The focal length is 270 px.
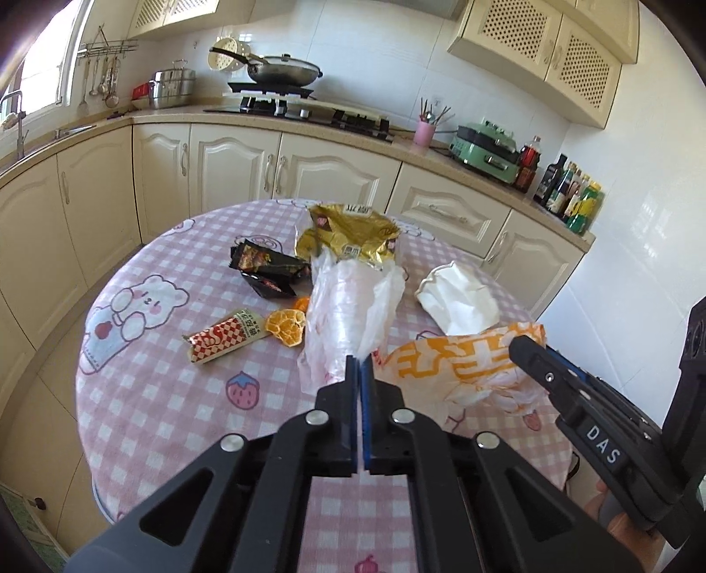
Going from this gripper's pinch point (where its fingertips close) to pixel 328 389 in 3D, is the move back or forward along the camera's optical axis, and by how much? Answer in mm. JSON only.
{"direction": "back", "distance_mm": 34}

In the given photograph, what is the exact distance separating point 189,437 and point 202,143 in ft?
3.422

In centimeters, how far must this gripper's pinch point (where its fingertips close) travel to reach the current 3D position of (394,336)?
14.0

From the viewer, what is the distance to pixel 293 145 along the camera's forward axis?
30.44 inches

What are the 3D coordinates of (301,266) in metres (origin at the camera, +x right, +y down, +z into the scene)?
(-0.057, -0.030, 0.280)

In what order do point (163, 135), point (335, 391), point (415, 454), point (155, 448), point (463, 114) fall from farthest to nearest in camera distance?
point (463, 114)
point (163, 135)
point (155, 448)
point (335, 391)
point (415, 454)

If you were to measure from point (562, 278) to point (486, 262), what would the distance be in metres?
0.378

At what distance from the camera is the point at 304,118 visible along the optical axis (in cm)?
80.0

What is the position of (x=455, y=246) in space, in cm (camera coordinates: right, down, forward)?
(35.0, -17.0, 90.5)

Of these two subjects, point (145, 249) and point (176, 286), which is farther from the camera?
point (145, 249)

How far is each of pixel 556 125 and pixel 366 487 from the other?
1665 mm

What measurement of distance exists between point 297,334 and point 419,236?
0.308 meters

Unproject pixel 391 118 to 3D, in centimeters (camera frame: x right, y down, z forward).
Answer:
(17.6, -86.7, 112.7)

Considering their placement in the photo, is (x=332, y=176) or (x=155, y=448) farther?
(x=332, y=176)

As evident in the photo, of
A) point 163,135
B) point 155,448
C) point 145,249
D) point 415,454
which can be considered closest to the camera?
point 415,454

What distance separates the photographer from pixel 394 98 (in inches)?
41.68

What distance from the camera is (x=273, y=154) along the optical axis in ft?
2.625

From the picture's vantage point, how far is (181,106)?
98.6 cm

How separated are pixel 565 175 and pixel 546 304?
56.9cm

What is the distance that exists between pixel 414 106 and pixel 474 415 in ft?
4.422

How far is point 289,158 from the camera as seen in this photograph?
31.68 inches

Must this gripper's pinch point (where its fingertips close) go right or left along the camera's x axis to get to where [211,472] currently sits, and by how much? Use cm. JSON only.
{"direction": "left", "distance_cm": 3.8}

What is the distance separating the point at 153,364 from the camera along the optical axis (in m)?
0.168

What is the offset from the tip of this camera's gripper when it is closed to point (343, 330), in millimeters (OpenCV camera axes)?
(-6, -17, 2)

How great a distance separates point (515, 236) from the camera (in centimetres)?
83.3

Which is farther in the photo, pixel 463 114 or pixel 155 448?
pixel 463 114

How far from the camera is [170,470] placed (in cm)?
11.6
